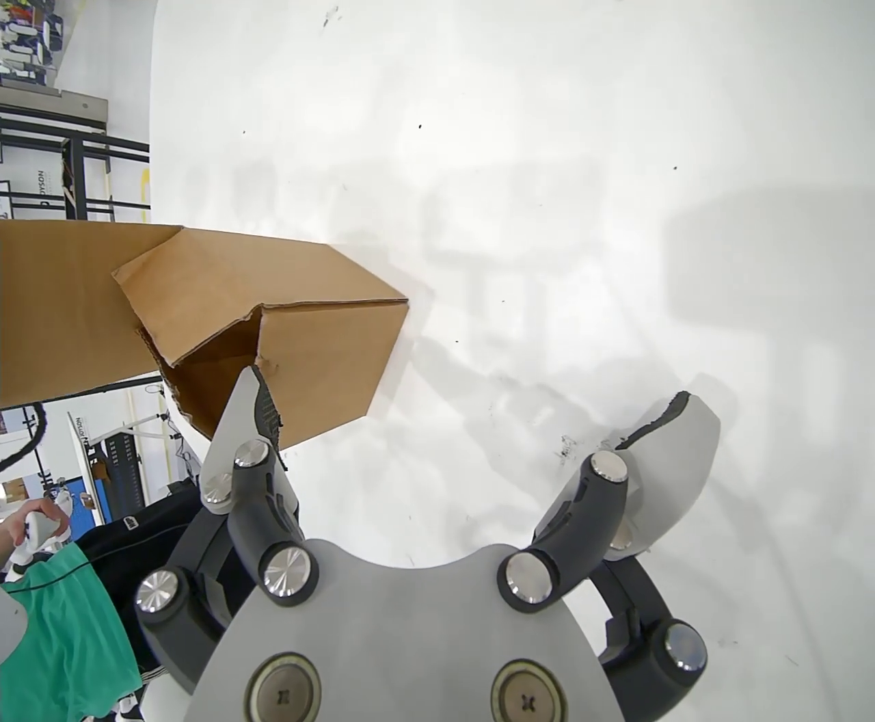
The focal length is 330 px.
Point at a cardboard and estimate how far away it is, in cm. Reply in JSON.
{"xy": [284, 309], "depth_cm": 12.1}
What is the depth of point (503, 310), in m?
0.143
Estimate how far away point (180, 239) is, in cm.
14.7
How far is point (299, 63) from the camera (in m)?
0.201
